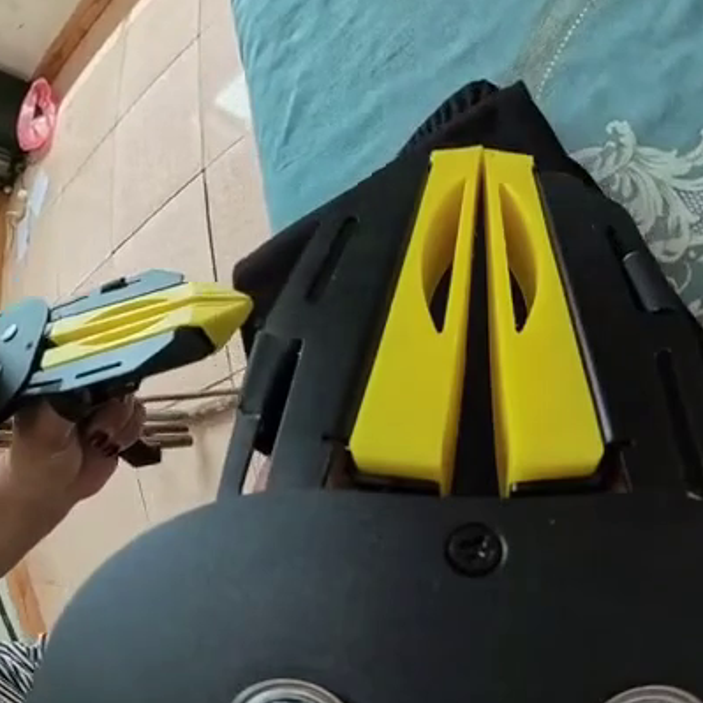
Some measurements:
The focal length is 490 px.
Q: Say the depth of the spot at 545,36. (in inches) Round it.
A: Looks like 9 in.
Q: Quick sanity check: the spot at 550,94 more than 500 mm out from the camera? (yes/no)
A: no
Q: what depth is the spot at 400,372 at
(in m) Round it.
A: Approximately 0.08 m.
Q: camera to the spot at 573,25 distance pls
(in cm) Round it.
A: Maybe 22 cm.
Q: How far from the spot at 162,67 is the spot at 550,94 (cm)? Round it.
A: Somewhere around 183 cm.
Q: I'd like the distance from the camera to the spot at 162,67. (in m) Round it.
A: I'd estimate 1.61 m.
